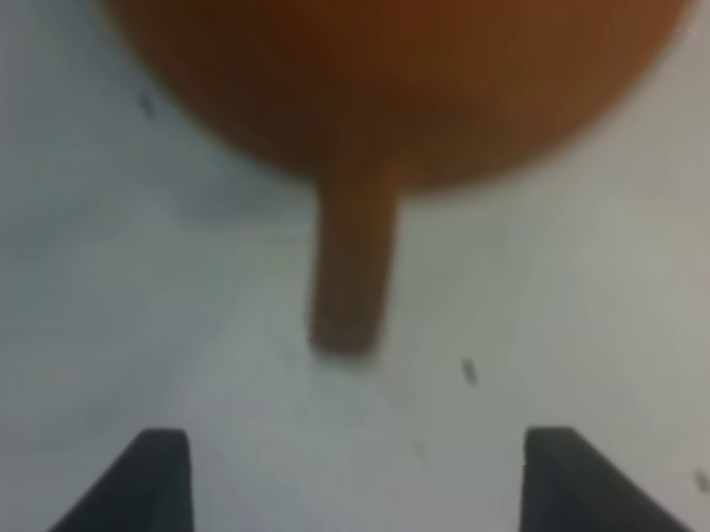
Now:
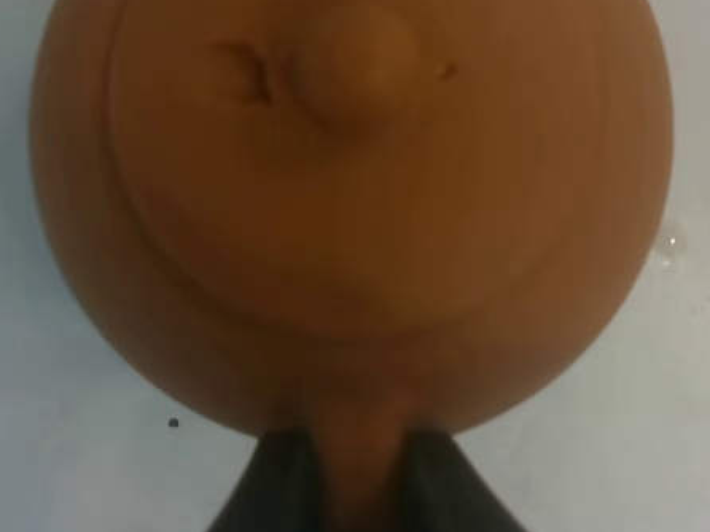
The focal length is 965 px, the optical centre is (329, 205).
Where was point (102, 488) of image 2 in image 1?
[41, 168]
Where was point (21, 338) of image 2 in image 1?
out of view
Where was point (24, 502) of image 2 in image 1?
out of view
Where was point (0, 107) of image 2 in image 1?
out of view
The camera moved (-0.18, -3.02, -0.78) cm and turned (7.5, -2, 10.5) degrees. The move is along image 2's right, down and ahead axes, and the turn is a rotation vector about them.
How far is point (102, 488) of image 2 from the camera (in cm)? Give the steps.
In image 1: (41, 168)
Lens distortion: small
With the camera's turn undone = (41, 168) rotated by (-7.5, 2, -10.5) degrees = (85, 344)
Disparity in y = 344 − 488 = -144 px
Pixels from centre = 344 − 205 = 139 px
Depth = (focal length × move down − pixels from centre × move ahead) / disparity = (965 × (-3.02) − 139 × (-0.78)) / (-144) = (-2914.3 − (-108.42)) / (-144) = -2805.88 / (-144) = 19.5 cm
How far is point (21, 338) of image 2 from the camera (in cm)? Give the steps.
In image 1: out of view, so can't triangulate
Depth by eye ≈ 19.1 cm
